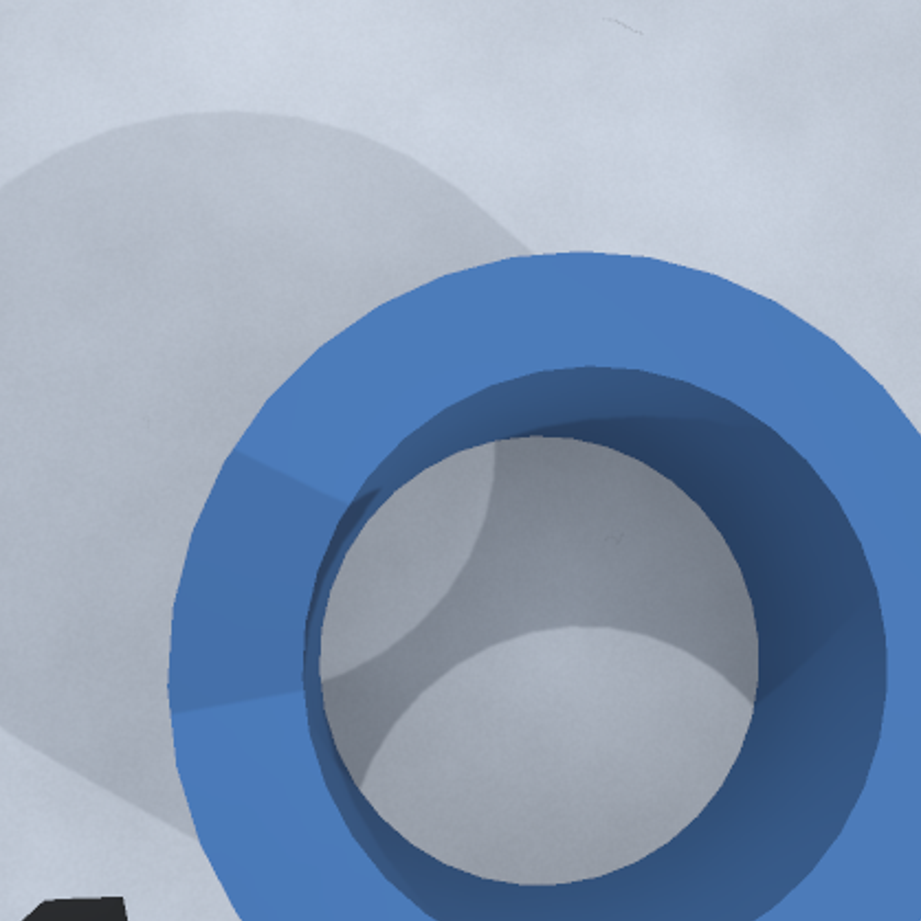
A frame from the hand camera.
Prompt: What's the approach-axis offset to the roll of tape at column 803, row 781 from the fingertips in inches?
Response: 1.8 inches

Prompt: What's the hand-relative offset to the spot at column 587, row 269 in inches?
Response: Right 0.3 inches, up 2.1 inches, forward 2.3 inches

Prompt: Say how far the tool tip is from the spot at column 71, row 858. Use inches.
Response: 3.8 inches

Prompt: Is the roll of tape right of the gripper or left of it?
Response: Right

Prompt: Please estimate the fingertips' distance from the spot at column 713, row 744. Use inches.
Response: 3.4 inches

